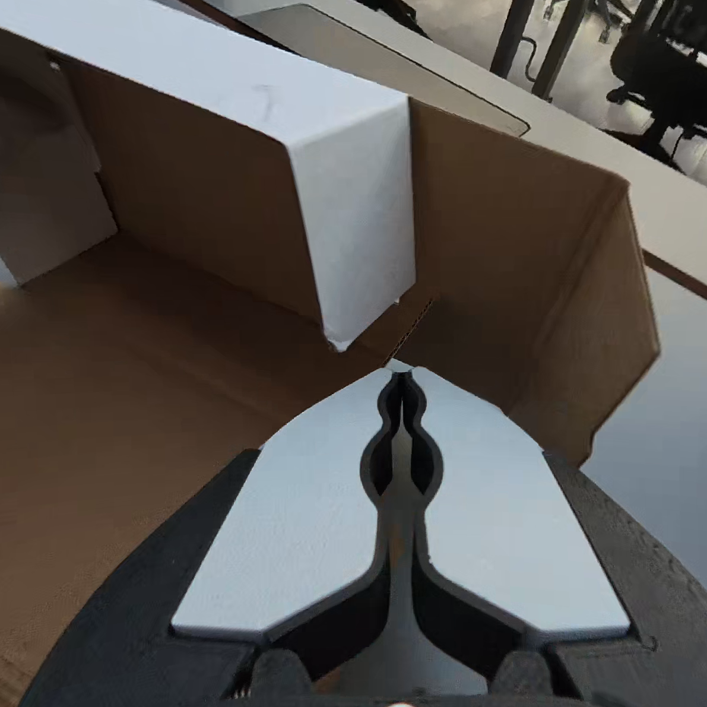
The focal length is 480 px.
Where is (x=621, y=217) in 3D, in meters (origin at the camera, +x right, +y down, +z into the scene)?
(0.063, -0.031, 0.109)

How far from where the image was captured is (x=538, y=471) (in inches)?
3.36

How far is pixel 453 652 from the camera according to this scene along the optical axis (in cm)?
6.9

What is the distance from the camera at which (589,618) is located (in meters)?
0.059

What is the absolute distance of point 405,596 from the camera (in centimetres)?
16.1

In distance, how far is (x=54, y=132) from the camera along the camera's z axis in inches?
7.82

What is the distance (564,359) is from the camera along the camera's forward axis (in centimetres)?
12.7

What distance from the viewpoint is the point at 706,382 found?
25.9 cm

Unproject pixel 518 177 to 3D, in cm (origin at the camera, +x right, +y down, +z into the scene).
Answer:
(4.2, -4.3, 12.1)

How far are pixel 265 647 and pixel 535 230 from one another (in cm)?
11.4

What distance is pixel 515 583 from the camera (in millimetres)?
64

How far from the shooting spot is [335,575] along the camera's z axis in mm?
68

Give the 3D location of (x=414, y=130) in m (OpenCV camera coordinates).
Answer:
(0.017, -0.055, 0.127)

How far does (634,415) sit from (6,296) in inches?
11.64
